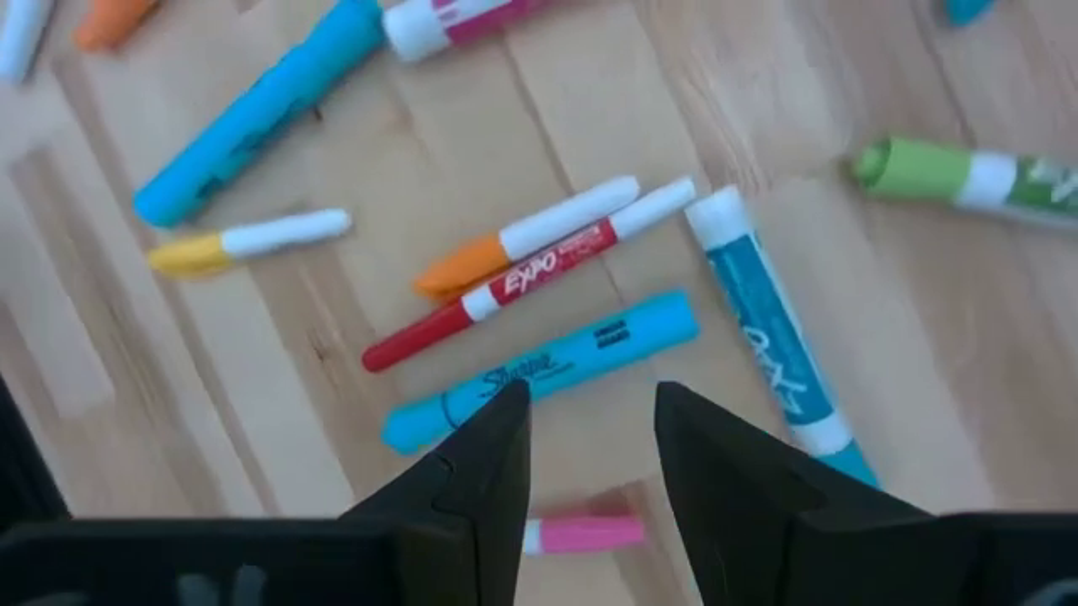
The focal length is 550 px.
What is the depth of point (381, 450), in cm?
22.1
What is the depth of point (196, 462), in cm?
23.8
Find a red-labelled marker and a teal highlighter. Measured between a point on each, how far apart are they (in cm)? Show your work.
Red-labelled marker: pixel (556, 260), depth ≈ 19.2 cm
Teal highlighter: pixel (652, 327), depth ≈ 18.2 cm
Offset across the image ≈ 3.9 cm
Depth offset = 19.2 - 18.2 = 1.0 cm
Total distance = √(offset across the image² + depth offset²) = √(3.9² + 1.0²) = 4.0 cm
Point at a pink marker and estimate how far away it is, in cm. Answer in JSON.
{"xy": [428, 26], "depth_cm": 18.3}
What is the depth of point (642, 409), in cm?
20.0
